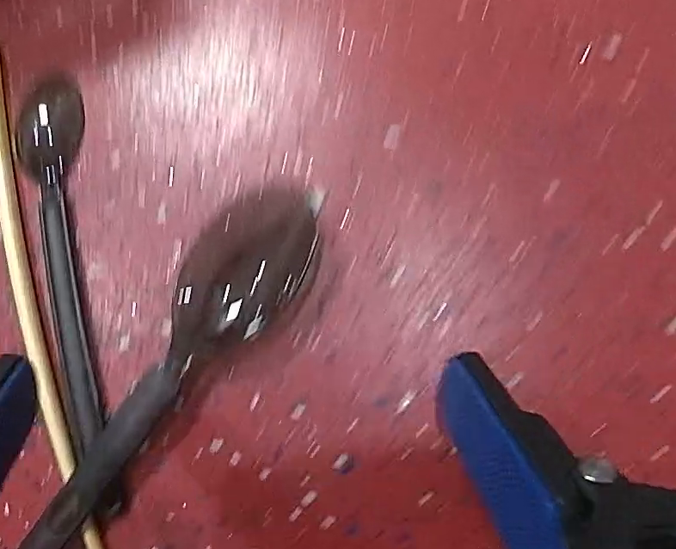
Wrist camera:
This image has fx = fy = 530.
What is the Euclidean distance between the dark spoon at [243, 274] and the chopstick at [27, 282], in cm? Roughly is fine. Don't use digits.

Eight centimetres.

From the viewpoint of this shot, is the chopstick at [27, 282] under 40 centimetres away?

Yes.

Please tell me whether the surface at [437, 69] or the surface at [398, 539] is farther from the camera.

The surface at [437, 69].

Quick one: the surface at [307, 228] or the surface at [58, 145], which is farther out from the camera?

The surface at [58, 145].

